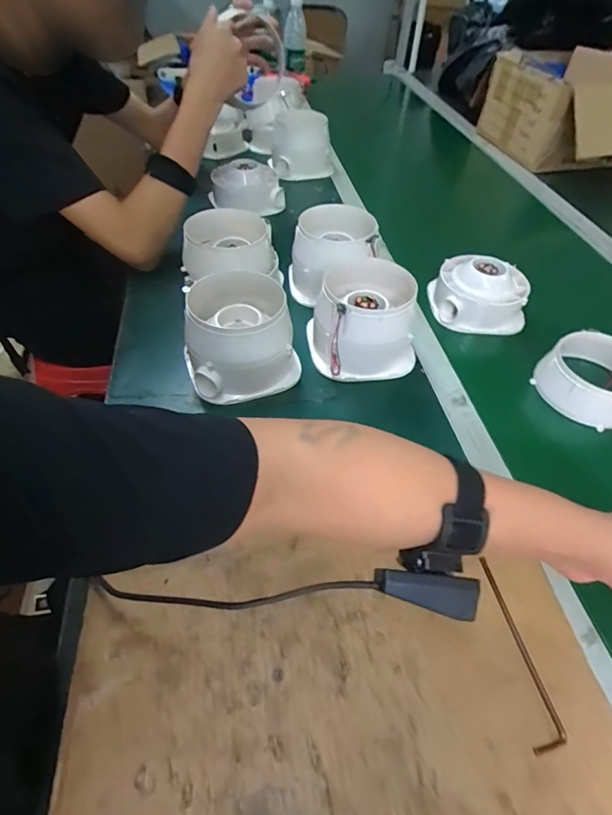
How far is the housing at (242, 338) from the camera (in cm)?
50.8
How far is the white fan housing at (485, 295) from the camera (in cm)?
63.5
